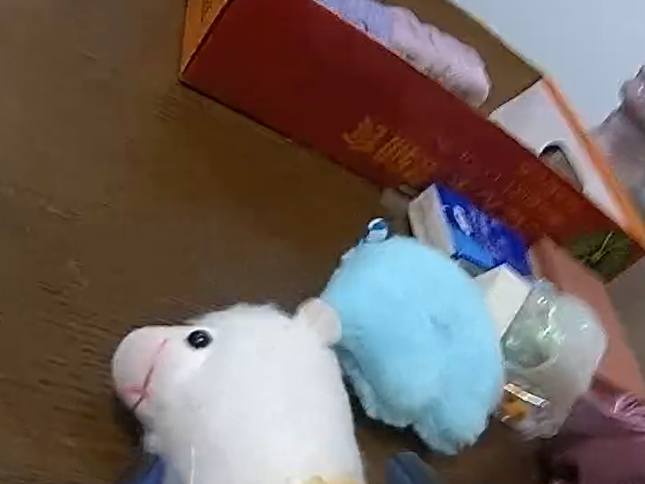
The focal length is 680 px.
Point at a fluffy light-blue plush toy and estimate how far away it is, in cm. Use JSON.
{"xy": [417, 349], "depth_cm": 23.6}
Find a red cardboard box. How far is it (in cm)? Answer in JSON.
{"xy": [266, 51], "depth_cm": 29.0}
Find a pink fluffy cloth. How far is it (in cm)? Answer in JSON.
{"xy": [421, 43], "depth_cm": 48.5}
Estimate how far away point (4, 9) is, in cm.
25.9
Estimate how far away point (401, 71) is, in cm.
30.0
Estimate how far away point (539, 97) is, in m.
0.551
